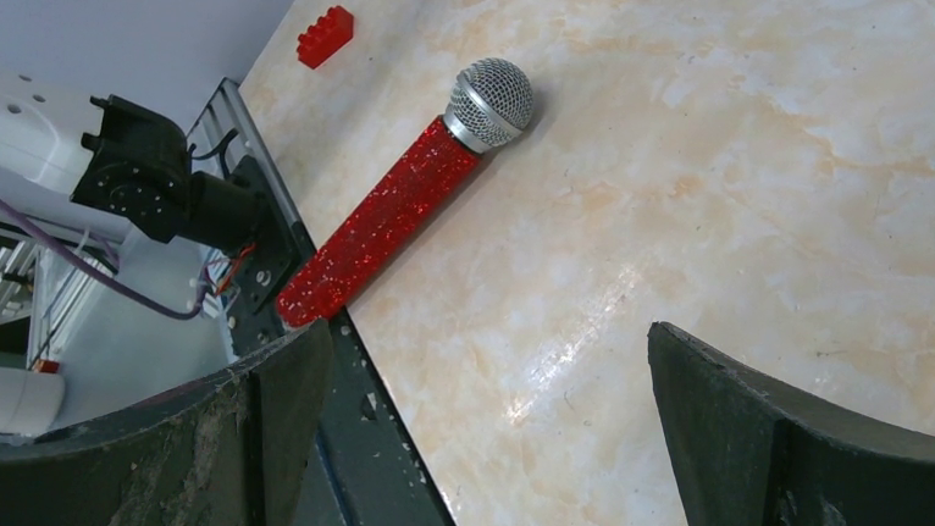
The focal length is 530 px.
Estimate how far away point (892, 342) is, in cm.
19.0
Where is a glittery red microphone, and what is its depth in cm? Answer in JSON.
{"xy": [400, 201], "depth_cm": 33.7}
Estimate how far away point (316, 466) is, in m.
0.35
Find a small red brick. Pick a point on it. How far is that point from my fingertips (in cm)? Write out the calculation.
Where the fingertips would meet: at (489, 333), depth: about 14.9 cm
Small red brick: at (325, 34), depth: about 51.7 cm
Ahead = object depth - fingertip depth = 51.7 - 14.9 = 36.8 cm
Right of the fingertips: about -17.1 cm
Down from the fingertips: about -24.2 cm
Straight-line distance = sqrt(ahead^2 + right^2 + down^2) = sqrt(36.8^2 + (-17.1)^2 + (-24.2)^2) = 47.2 cm
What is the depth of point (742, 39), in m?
0.26
